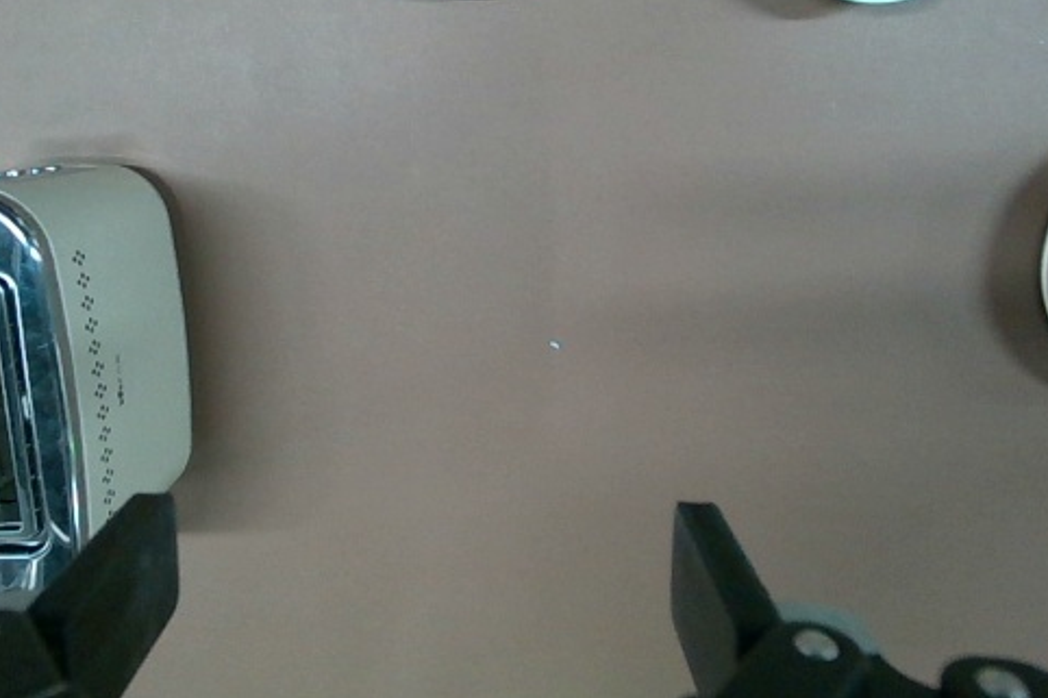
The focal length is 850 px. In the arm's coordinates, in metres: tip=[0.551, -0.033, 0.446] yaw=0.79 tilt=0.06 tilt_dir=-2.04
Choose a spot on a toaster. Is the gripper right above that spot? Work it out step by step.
Toaster: at (29, 285)
Spot straight below the gripper: (501, 248)
Gap right in the picture ≈ -0.245 m
Gap up in the picture ≈ 0.005 m (as if seen from straight overhead; perspective puts the point's pixel below the landing spot)
Picture right, in the arm's axes = (cos(yaw), sin(yaw)) = (cos(0.79), sin(0.79)) = (0.704, 0.710)
Picture up, in the arm's axes = (-sin(yaw), cos(yaw)) = (-0.710, 0.704)
Move = gap right × picture right + gap up × picture up = -0.245 × (0.704, 0.710) + 0.005 × (-0.710, 0.704) = (-0.176, -0.170) m
Target = tip + move = (0.551, -0.033) + (-0.176, -0.170) = (0.375, -0.203) m
Distance to move = √((-0.176)² + (-0.170)²) = 0.245 m
Lined up (within 0.02 m)? 0.245 ≥ 0.02, so no
